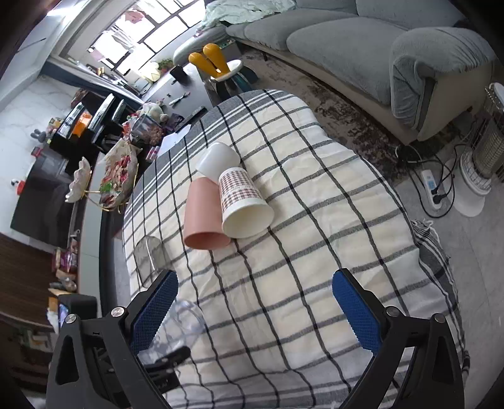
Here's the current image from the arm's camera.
Input: Is the patterned paper cup at (247,215) small enough across to fit between gripper fingers set to 3.8 centimetres? Return a boolean.
Output: false
Input: On screen, must the white cup at (219,156) move down or up to reach the checked cloth at (277,343)?
Output: down
Input: From the pink cup at (203,206) to the white cup at (219,156): what is the 3D move in camera-relative left/right, up/down and forward/back?
Output: 1.7 centimetres to the right / 8.3 centimetres up / 2.6 centimetres forward
Input: On screen, must the patterned paper cup at (247,215) move down or up to reach the checked cloth at (277,343)?
Output: down
